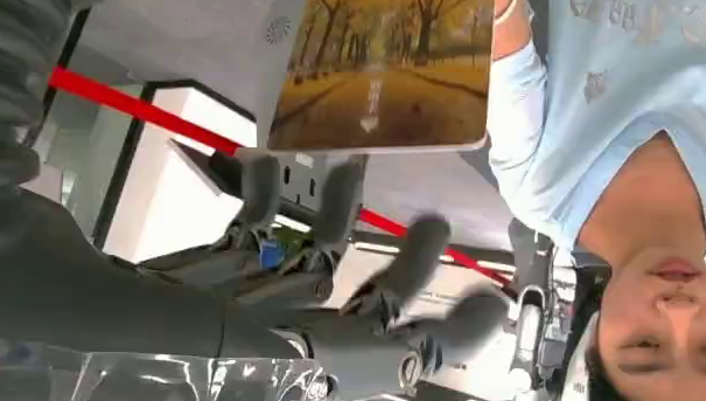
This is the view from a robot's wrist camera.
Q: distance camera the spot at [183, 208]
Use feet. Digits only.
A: 10.6
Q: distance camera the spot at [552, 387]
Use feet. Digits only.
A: 5.4
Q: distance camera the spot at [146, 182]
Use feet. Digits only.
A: 10.4
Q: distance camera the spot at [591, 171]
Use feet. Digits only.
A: 2.0
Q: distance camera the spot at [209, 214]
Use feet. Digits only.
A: 11.1
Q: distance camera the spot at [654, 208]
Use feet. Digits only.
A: 1.9
